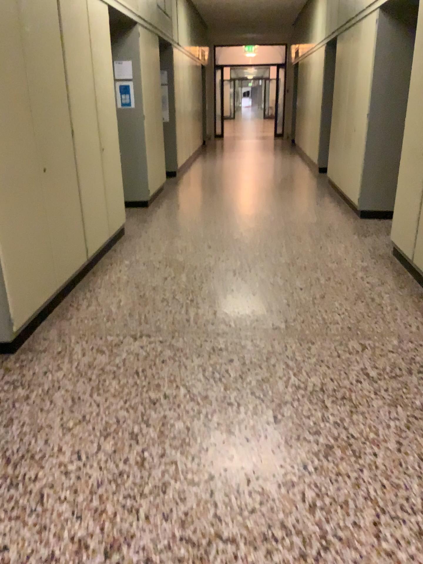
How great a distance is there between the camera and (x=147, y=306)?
11.1 feet

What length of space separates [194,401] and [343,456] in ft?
2.44

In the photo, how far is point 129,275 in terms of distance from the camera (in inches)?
156

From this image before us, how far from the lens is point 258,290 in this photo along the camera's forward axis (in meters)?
3.64

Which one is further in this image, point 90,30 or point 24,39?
point 90,30

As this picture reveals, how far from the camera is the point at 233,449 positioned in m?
2.00

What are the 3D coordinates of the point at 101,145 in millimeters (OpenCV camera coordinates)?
(-960, -1146, 4152)

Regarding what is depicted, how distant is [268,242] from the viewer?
4.77m

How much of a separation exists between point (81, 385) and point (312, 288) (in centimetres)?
195

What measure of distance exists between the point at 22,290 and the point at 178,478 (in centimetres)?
147

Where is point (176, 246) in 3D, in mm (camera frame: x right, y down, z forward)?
(-340, -288, 4684)

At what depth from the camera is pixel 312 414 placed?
2.21 meters

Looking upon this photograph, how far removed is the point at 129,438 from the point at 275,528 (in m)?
0.74

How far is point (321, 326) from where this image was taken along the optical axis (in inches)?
120

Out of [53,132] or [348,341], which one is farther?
[53,132]

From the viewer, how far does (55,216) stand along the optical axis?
316 centimetres

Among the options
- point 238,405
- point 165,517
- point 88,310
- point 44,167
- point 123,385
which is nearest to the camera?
point 165,517

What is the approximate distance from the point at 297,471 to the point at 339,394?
59 cm

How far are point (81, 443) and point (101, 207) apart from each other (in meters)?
2.53

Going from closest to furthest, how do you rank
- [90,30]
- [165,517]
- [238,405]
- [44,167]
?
[165,517], [238,405], [44,167], [90,30]

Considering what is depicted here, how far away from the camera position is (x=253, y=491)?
1.78 meters

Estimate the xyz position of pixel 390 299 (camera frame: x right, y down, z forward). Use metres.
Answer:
(1.30, 0.17, 3.42)

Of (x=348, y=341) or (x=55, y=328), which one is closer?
(x=348, y=341)
